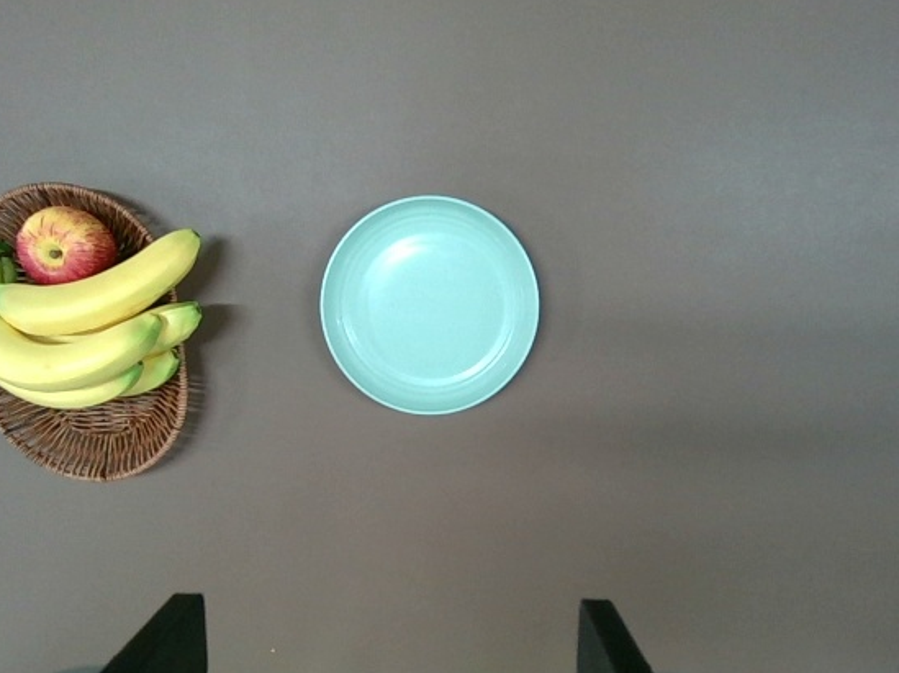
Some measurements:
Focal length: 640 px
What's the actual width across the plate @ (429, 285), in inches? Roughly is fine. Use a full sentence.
The real-world width of the plate @ (429, 285) is close to 8 in.
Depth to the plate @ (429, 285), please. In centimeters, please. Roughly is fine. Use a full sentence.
The distance between the lens and the plate @ (429, 285) is 59 cm.
